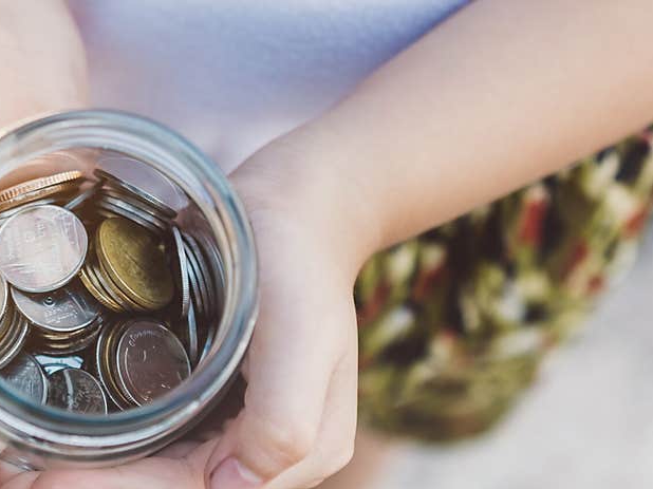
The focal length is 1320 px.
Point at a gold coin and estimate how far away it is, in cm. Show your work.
Location: (134, 262)
Edge pixels: (104, 220), (165, 305)
Size in the image = sqrt((165 - 104)^2 + (305 - 220)^2) = 105 px
Physical size: about 2.5 cm
Depth = focal length * physical size / size in the image = 1320 * 2.5 / 105 = 31.4 cm
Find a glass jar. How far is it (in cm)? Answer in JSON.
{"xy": [36, 420], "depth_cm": 28.7}
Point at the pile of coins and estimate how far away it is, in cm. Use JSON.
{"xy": [87, 288], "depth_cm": 32.2}
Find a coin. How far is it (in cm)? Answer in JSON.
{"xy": [28, 192], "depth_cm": 31.4}
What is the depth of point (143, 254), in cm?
31.8
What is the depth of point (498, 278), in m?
0.415
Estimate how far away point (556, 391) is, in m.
0.672
